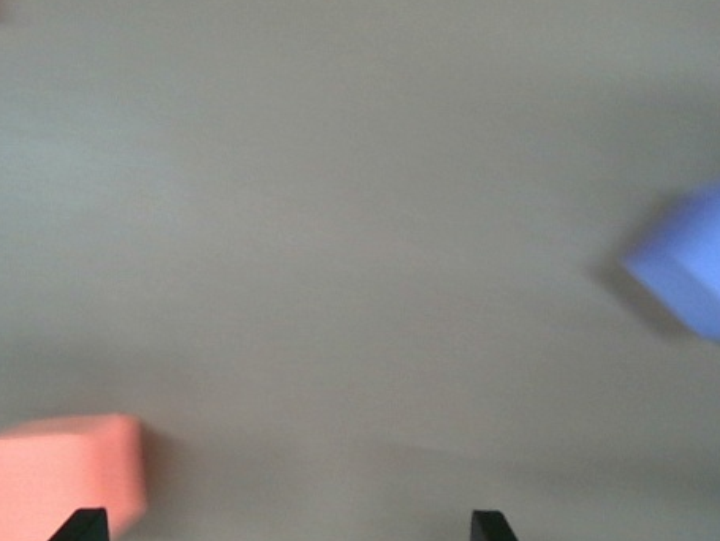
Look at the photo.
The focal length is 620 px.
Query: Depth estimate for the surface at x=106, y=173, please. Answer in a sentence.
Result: The surface at x=106, y=173 sits 14.5 in from the camera.
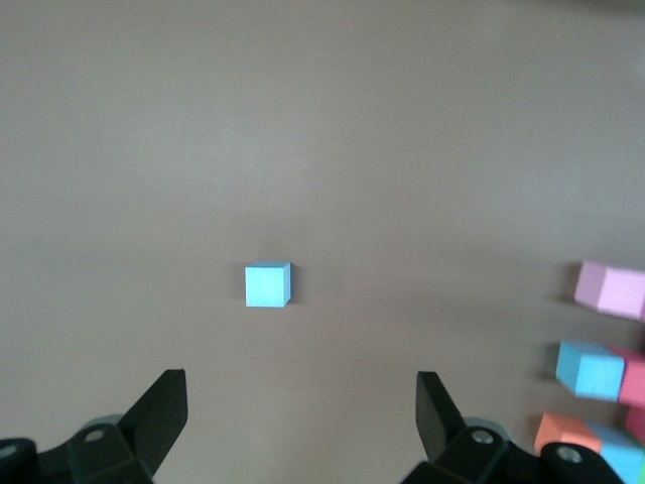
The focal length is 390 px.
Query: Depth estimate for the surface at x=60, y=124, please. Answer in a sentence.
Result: The surface at x=60, y=124 sits 25.8 in from the camera.
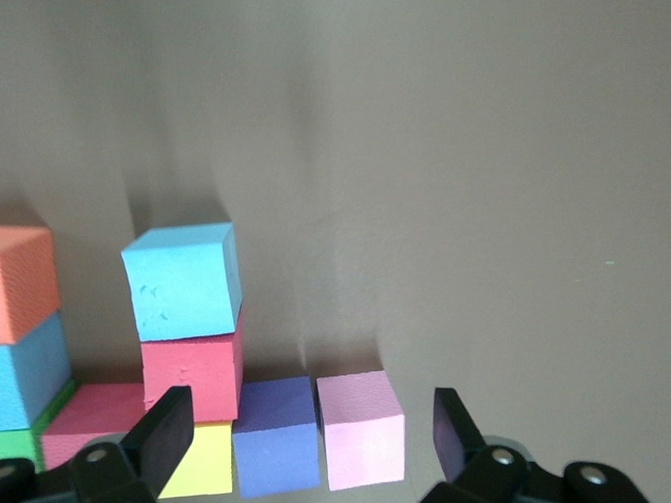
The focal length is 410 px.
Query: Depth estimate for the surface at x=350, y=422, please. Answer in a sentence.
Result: The surface at x=350, y=422 sits 11.7 in from the camera.
